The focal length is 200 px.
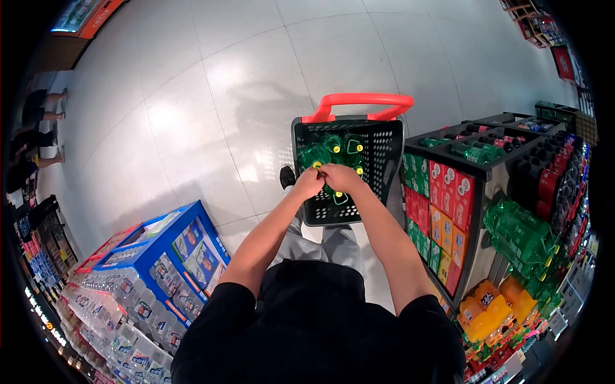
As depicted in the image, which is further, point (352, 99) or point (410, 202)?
point (410, 202)

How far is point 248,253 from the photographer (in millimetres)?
340

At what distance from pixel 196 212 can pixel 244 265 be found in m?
1.143

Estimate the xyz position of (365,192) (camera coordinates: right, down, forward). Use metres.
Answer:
(0.144, 0.009, 0.464)

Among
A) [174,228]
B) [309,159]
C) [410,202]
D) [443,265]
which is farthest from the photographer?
[410,202]

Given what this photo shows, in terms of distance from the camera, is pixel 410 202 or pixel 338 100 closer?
pixel 338 100

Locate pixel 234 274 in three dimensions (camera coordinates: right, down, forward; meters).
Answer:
(-0.128, 0.153, 0.307)

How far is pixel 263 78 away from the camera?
1.049m

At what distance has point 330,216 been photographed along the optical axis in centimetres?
89.6

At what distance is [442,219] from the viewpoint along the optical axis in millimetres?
770

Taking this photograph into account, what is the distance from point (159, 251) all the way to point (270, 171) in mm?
840

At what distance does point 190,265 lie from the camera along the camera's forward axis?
105.4cm

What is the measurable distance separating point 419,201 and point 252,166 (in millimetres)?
1046

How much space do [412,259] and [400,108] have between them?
1.179 ft

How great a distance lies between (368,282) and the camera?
0.598 meters

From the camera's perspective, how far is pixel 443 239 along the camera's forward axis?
80.2 cm

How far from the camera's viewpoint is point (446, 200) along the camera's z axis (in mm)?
708

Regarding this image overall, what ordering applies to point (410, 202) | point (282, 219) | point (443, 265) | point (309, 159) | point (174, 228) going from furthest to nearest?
point (410, 202) > point (174, 228) > point (443, 265) > point (309, 159) > point (282, 219)

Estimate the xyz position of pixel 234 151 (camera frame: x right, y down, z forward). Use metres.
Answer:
(-0.473, -0.243, 1.209)

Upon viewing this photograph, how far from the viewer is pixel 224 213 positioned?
52.49 inches

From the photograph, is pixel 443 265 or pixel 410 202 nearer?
pixel 443 265

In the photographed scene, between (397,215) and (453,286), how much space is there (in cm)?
74.0

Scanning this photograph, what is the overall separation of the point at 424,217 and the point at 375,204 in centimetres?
73.8
